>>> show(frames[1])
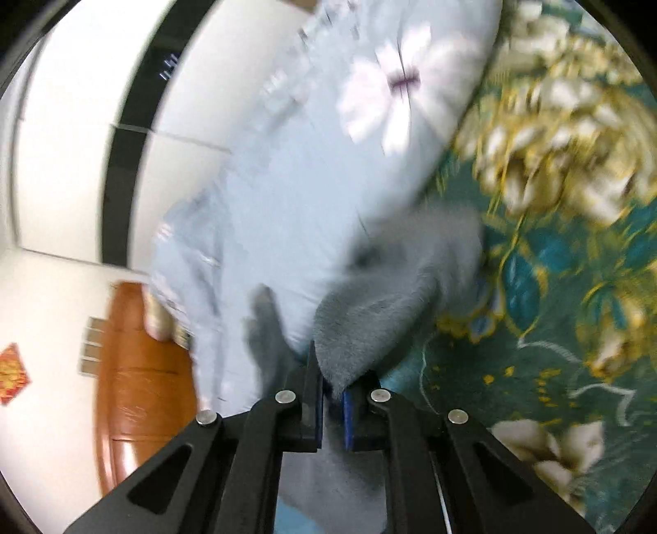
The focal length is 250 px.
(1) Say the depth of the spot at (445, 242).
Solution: About 14.7 cm.
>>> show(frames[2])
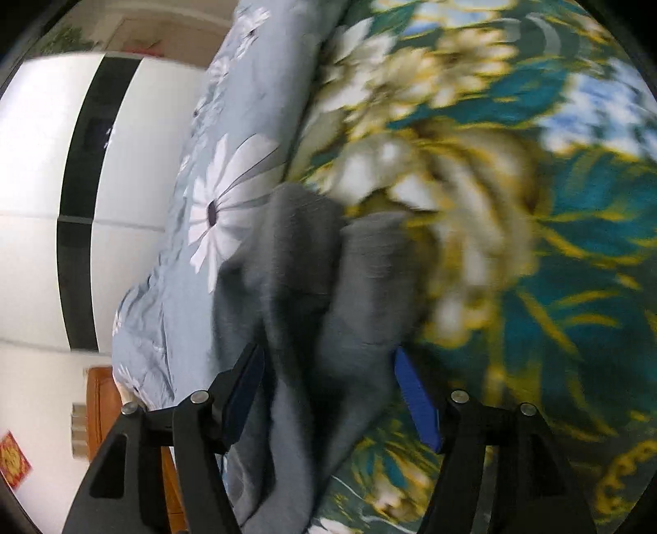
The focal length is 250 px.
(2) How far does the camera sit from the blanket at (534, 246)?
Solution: It's roughly 8.0 cm from the lens.
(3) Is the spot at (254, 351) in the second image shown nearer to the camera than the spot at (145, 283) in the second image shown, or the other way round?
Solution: The spot at (254, 351) in the second image shown is closer to the camera.
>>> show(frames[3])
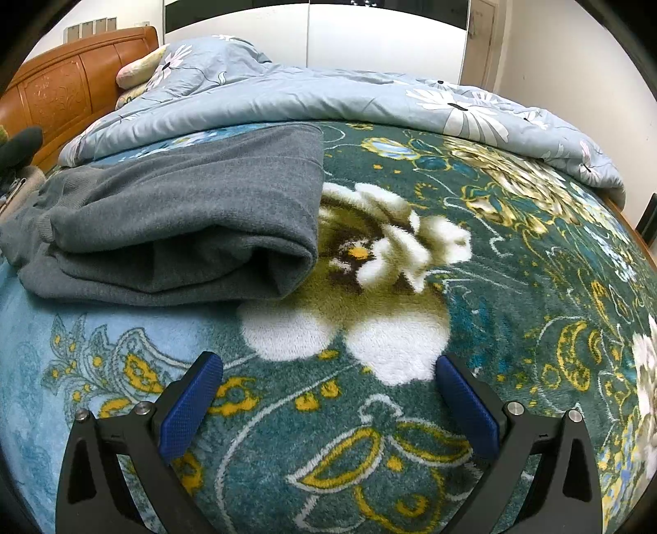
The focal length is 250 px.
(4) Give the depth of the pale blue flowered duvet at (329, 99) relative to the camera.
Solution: I'd estimate 32.6 cm.
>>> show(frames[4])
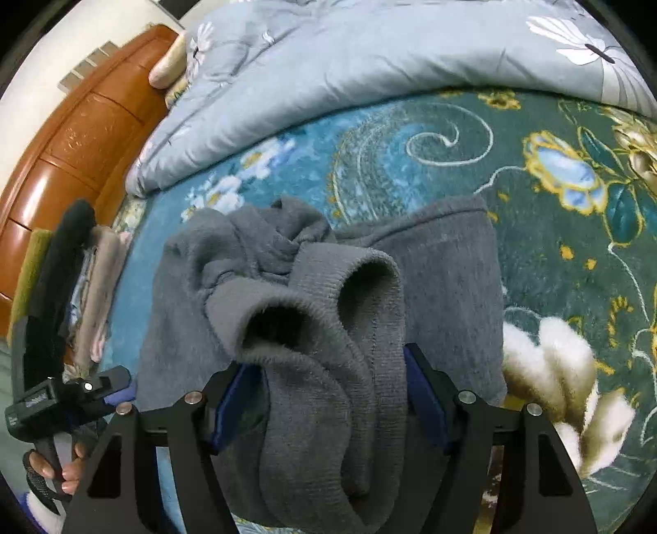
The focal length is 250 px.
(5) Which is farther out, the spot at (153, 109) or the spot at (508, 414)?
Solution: The spot at (153, 109) is more distant.
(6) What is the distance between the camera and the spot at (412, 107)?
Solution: The depth is 19.2 cm.
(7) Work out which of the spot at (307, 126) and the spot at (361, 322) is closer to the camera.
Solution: The spot at (361, 322), I think.
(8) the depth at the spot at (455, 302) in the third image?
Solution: 12.8 cm.
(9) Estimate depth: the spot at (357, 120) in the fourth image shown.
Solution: I'd say 22.0 cm.
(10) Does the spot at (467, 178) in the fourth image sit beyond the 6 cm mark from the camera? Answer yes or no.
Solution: Yes.
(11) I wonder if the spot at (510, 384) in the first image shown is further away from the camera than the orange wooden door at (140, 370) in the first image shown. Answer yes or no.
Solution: No.
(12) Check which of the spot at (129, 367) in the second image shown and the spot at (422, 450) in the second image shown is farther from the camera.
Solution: The spot at (129, 367) in the second image shown is further.
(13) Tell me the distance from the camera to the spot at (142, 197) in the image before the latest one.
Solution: Maybe 9.8 cm.
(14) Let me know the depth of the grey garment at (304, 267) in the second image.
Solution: I'd say 11.9 cm.
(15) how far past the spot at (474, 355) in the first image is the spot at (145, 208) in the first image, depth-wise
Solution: About 93.6 cm.
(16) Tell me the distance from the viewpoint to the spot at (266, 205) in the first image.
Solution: Around 47.1 cm.
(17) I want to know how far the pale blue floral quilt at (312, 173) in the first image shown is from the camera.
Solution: Estimated at 33.7 cm.
